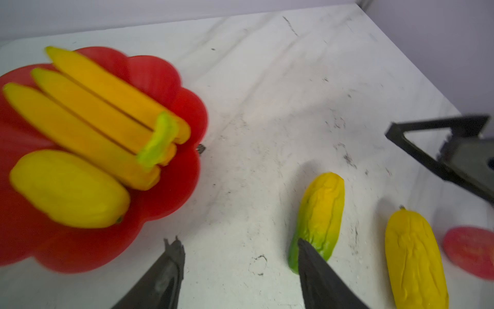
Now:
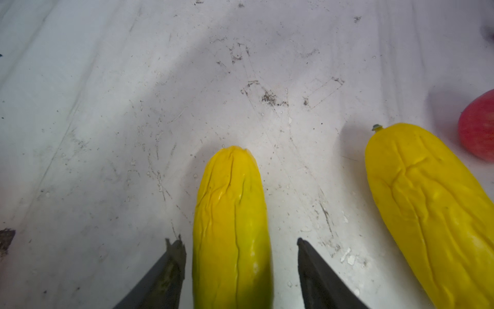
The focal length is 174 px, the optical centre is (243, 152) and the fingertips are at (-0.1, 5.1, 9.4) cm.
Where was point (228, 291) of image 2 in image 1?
[323, 228]
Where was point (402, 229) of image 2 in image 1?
[395, 256]
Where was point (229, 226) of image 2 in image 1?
[330, 205]
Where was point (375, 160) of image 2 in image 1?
[395, 221]
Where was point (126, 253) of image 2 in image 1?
[254, 190]
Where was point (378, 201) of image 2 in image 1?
[387, 240]
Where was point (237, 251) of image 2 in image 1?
[331, 216]
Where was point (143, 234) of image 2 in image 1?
[264, 186]
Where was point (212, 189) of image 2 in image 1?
[325, 186]
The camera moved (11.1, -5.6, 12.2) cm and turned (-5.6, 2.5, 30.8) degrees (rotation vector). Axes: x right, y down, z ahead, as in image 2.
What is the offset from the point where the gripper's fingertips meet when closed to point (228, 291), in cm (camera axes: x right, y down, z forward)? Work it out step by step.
Match in image 1: (323, 228)
Lens distortion: small
Without the rotation = (323, 228) rotated by (5.6, -2.5, -30.8) degrees = (334, 161)
Shift in y = 161 - 291 = -130 px
Pixels from centre = 161 - 152 = 9 px
Depth = (focal length × move down - pixels from centre × move ahead) / shift = (174 × (-5.6) - 9 × 12.2) / (-130) = (-974.4 - 109.8) / (-130) = -1084.2 / (-130) = 8.3 cm
Right of the camera ≈ -0.7 cm
Down from the camera ≈ 6.2 cm
From the fingertips = (right, down, depth) - fingertips = (-0.7, 6.2, 8.3) - (-0.1, 5.1, 9.4) = (-0.6, 1.1, -1.1) cm
Between the fingers? yes
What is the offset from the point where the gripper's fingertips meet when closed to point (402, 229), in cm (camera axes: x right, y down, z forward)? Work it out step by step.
Match in image 1: (395, 256)
Lens distortion: small, but non-square pixels can throw off triangulation
Depth by eye ≈ 11.0 cm
Right of the camera ≈ 10.1 cm
Down from the camera ≈ 4.5 cm
From the fingertips = (right, down, depth) - fingertips = (10.1, 4.5, 11.0) - (-0.1, 5.1, 9.4) = (10.2, -0.6, 1.6) cm
Between the fingers? no
